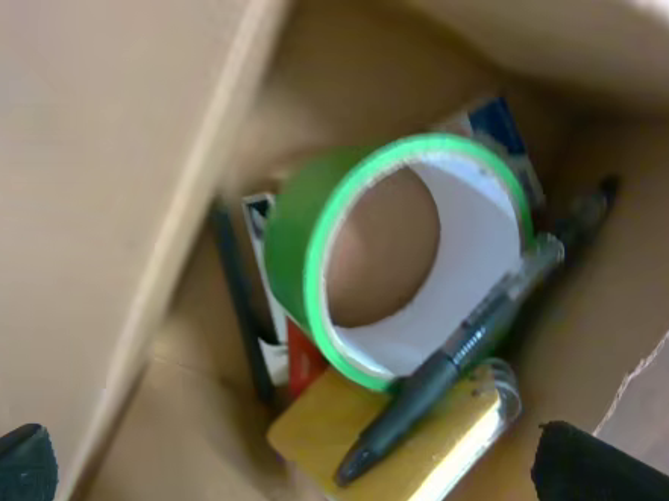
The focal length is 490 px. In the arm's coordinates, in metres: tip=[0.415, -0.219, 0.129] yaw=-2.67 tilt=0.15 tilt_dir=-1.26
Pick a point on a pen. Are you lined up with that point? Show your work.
Pen: at (480, 331)
Where the gripper would land: (294, 310)
Offset right in the picture ≈ 0.065 m
Offset up in the picture ≈ -0.009 m
Picture right, in the arm's axes = (cos(yaw), sin(yaw)) = (cos(-2.67), sin(-2.67)) = (-0.891, -0.454)
Picture up, in the arm's axes = (-sin(yaw), cos(yaw)) = (0.454, -0.891)
Move = offset right × picture right + offset up × picture up = 0.065 × (-0.891, -0.454) + (-0.009) × (0.454, -0.891) = (-0.062, -0.021) m
Target = tip + move = (0.415, -0.219) + (-0.062, -0.021) = (0.353, -0.240) m
Distance to move = √((-0.062)² + (-0.021)²) = 0.065 m
Lined up (within 0.02 m)? 0.065 ≥ 0.02, so no
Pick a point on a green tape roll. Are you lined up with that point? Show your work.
Green tape roll: at (325, 189)
Where the gripper would land: (294, 310)
Offset right in the picture ≈ 0.010 m
Offset up in the picture ≈ 0.039 m
Picture right, in the arm's axes = (cos(yaw), sin(yaw)) = (cos(-2.67), sin(-2.67)) = (-0.891, -0.454)
Picture up, in the arm's axes = (-sin(yaw), cos(yaw)) = (0.454, -0.891)
Move = offset right × picture right + offset up × picture up = 0.010 × (-0.891, -0.454) + 0.039 × (0.454, -0.891) = (0.009, -0.039) m
Target = tip + move = (0.415, -0.219) + (0.009, -0.039) = (0.424, -0.258) m
Distance to move = √(0.009² + (-0.039)²) = 0.040 m
Lined up (within 0.02 m)? 0.040 ≥ 0.02, so no
